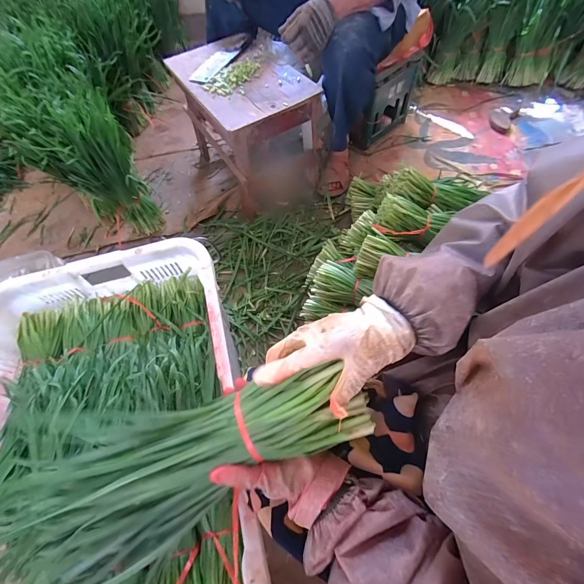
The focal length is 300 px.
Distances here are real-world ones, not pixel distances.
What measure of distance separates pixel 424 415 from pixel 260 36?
1475 mm

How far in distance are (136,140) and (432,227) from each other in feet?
4.94

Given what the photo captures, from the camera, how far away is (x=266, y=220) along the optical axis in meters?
1.12

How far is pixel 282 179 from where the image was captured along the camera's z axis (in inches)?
42.25

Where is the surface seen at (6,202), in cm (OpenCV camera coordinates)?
(-127.8, -40.2, 135.3)

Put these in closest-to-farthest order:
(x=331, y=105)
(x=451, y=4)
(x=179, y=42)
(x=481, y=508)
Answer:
(x=481, y=508) → (x=331, y=105) → (x=451, y=4) → (x=179, y=42)

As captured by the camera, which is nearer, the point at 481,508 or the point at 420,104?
the point at 481,508

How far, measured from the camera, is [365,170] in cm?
119.1

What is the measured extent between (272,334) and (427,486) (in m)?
0.67

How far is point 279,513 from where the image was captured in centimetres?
36.4

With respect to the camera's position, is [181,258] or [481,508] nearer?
[481,508]

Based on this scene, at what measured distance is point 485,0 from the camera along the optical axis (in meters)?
1.18

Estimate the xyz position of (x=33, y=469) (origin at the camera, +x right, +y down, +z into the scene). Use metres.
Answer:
(-0.430, 0.295, 0.503)

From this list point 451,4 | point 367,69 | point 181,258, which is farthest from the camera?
point 451,4

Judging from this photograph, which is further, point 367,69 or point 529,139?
point 529,139

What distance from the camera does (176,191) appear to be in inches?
51.52

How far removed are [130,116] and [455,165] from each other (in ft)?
5.06

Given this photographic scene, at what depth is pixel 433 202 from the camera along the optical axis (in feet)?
2.73

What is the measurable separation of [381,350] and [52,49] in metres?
1.40

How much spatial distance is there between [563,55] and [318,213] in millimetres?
1219

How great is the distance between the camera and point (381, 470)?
0.33 metres

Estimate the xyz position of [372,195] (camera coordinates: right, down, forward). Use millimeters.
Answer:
(278, -331, 1041)

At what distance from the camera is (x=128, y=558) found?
0.33 metres
